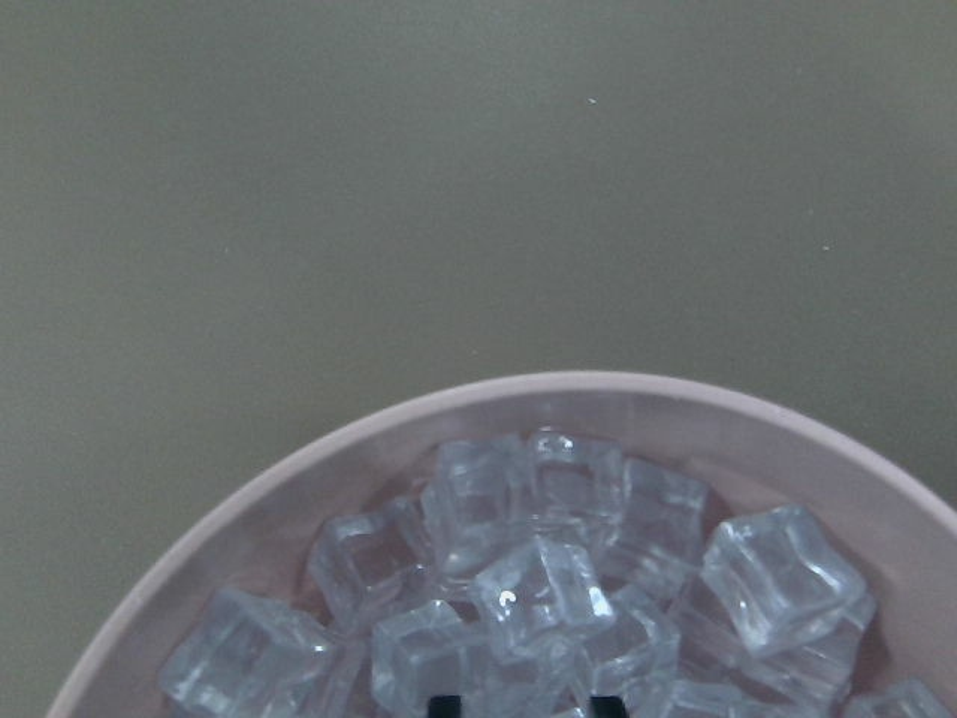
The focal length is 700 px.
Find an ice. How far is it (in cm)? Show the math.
Location: (785, 587)
Edges: (744, 516), (818, 636)
Apparent size = sqrt((818 - 744)^2 + (636 - 516)^2) = 141 px
Real size: about 2.9 cm
Depth = focal length * real size / apparent size = 700 * 2.9 / 141 = 14.4 cm
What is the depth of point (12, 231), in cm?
21.8
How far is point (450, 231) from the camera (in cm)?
22.6
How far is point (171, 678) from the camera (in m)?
0.136
